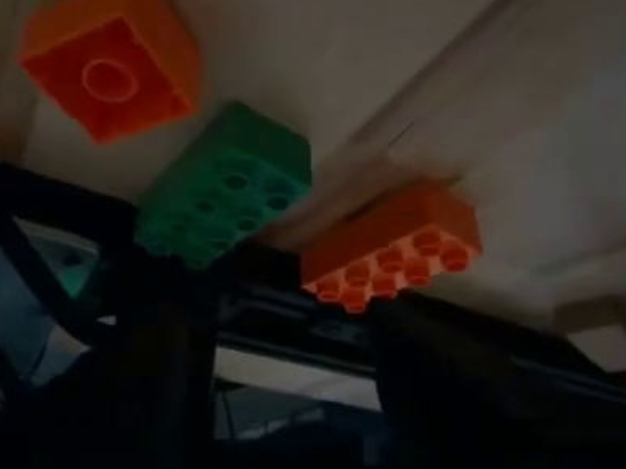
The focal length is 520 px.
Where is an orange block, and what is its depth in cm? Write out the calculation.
Pixel: (111, 58)
Edges: (49, 95), (181, 26)
Size in pixels = √((181 − 49)² + (95 − 26)²) = 149 px
Real size ≈ 3.7 cm
Distance = focal length × real size ÷ size in pixels = 520 × 3.7 ÷ 149 = 12.9 cm
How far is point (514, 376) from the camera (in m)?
0.071
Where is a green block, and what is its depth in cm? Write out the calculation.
Pixel: (236, 180)
Edges: (181, 154), (260, 227)
Size in pixels = √((260 − 181)² + (227 − 154)²) = 108 px
Real size ≈ 3.5 cm
Distance = focal length × real size ÷ size in pixels = 520 × 3.5 ÷ 108 = 16.9 cm
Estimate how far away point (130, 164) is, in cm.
18.4
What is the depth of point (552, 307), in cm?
26.6
